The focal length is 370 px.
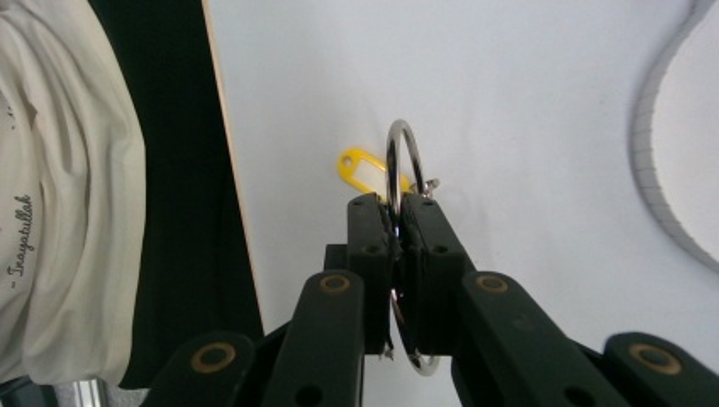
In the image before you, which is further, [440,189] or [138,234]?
[138,234]

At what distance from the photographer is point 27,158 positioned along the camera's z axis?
0.297 m

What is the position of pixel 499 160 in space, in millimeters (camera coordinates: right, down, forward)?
(82, -25, 215)

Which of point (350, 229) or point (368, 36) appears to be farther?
point (368, 36)

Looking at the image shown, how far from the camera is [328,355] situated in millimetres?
54

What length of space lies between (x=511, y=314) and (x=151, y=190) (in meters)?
0.350

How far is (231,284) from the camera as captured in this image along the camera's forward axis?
1.059ft

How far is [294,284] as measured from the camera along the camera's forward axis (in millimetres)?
240

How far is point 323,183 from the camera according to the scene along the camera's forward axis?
0.234 meters

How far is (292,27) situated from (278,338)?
0.714 ft

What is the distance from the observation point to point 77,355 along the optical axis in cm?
34.2

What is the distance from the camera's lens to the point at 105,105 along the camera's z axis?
33.2 centimetres

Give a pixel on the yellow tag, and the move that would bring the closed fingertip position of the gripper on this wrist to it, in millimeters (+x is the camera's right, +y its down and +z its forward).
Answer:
[362,172], offset (-7, -25, 113)

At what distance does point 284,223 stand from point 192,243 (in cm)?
13.6

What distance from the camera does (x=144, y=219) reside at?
0.339m

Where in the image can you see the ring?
(401, 161)

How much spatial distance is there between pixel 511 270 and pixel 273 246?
14.8 centimetres

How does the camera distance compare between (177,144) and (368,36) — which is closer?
(368,36)

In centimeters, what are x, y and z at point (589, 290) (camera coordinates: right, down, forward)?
(13.2, 5.0, 20.9)
